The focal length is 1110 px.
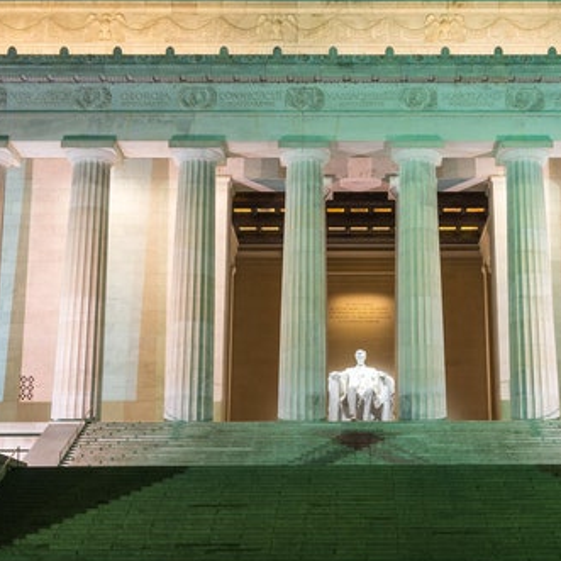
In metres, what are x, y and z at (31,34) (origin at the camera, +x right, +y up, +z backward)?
(-11.21, 11.09, -50.63)

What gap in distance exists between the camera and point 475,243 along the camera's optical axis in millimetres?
63073

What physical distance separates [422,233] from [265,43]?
1243 cm

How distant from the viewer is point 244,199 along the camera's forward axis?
5777 cm

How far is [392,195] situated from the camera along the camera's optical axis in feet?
158

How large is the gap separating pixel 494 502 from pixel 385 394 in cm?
1331

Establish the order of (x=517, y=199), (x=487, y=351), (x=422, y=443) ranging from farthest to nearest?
1. (x=487, y=351)
2. (x=517, y=199)
3. (x=422, y=443)

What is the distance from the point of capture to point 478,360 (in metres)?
62.4

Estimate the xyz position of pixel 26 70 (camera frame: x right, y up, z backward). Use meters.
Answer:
(-10.10, 8.37, -44.68)

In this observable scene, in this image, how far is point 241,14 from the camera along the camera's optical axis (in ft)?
164

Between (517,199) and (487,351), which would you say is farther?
(487,351)

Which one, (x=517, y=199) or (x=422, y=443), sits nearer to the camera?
(x=422, y=443)

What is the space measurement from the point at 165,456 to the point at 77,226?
11.5 m

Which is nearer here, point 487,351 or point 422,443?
point 422,443

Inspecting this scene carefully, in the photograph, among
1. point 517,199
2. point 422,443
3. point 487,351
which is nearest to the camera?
point 422,443

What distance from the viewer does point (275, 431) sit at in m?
38.4

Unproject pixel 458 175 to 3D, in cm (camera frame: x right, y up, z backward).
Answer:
(784, 464, -4834)

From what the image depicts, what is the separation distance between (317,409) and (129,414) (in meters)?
9.49

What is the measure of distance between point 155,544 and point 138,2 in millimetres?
30708

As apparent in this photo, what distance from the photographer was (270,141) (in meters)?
44.7

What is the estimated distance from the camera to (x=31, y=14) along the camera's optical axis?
5091 cm

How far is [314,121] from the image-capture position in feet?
146

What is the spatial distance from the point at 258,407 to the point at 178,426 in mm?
22579
